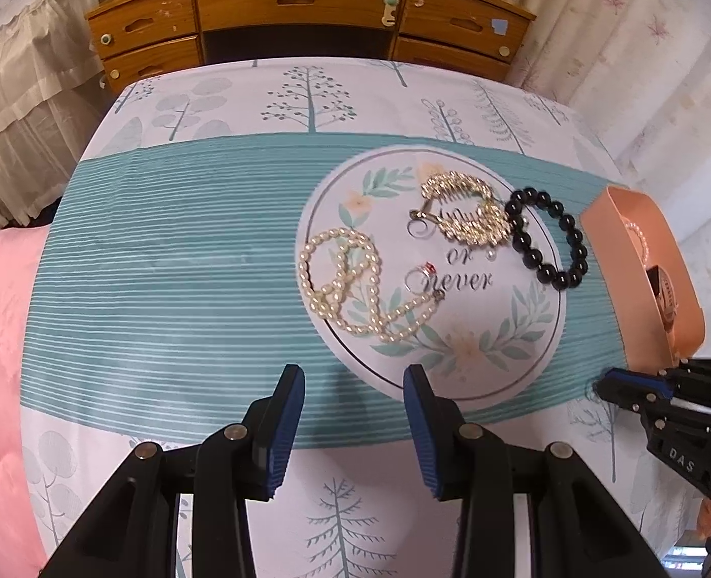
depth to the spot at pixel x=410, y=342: 17.8 centimetres.
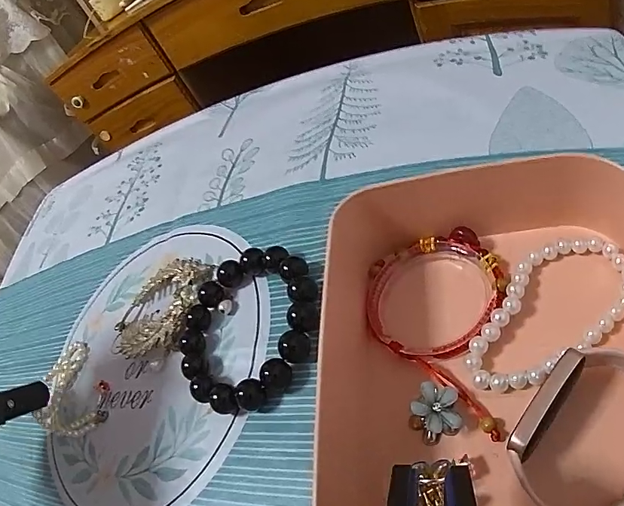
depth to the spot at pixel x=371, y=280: 21.5 centimetres.
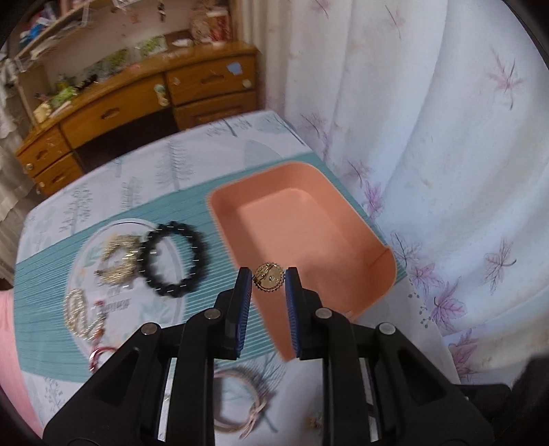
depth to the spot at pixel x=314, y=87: 47.9 centimetres.
